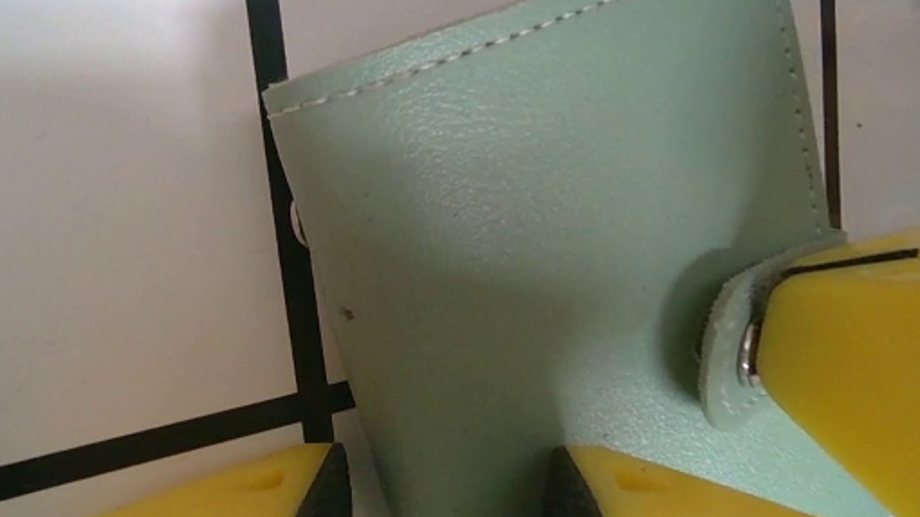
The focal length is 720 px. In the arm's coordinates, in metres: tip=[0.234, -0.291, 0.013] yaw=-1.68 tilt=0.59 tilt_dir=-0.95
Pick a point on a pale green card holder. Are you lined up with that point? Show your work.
Pale green card holder: pixel (552, 249)
Spot straight below the gripper: (451, 476)
Offset right in the picture ≈ 0.010 m
Offset up in the picture ≈ 0.030 m
Picture right, in the arm's axes = (cos(yaw), sin(yaw)) = (cos(-1.68), sin(-1.68)) = (-0.109, -0.994)
Picture up, in the arm's axes = (-sin(yaw), cos(yaw)) = (0.994, -0.109)
Move = offset right * picture right + offset up * picture up = 0.010 * (-0.109, -0.994) + 0.030 * (0.994, -0.109) = (0.029, -0.013) m
New position = tip + move = (0.234, -0.291) + (0.029, -0.013) = (0.263, -0.304) m
Length of the move = sqrt(0.029^2 + (-0.013)^2) = 0.032 m
Lined up (within 0.02 m)? 0.032 >= 0.02, so no
